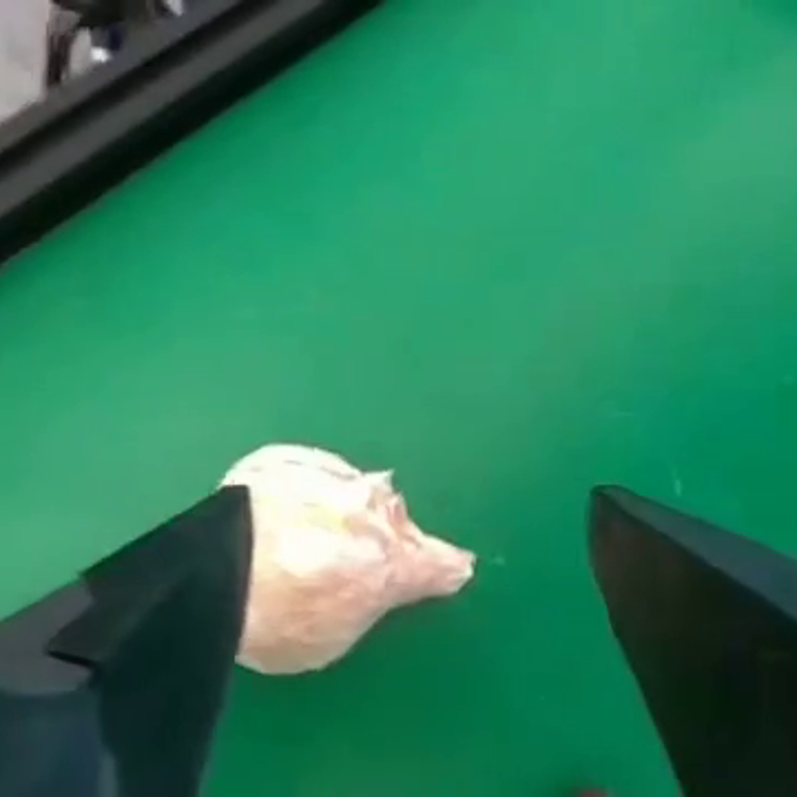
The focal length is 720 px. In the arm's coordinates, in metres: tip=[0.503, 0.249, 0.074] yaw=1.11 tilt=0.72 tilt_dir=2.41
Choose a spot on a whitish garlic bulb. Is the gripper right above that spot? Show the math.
Whitish garlic bulb: at (346, 563)
Going straight down, the gripper lands at: (378, 553)
Offset right in the picture ≈ -0.007 m
Offset up in the picture ≈ -0.002 m
Picture right, in the arm's axes = (cos(yaw), sin(yaw)) = (cos(1.11), sin(1.11)) = (0.445, 0.896)
Picture up, in the arm's axes = (-sin(yaw), cos(yaw)) = (-0.896, 0.445)
Move = offset right · picture right + offset up · picture up = -0.007 · (0.445, 0.896) + (-0.002) · (-0.896, 0.445) = (-0.001, -0.007) m
New position = tip + move = (0.503, 0.249) + (-0.001, -0.007) = (0.502, 0.242) m
Length of the move = √((-0.001)² + (-0.007)²) = 0.007 m
Lined up (within 0.02 m)? 0.007 < 0.02, so yes
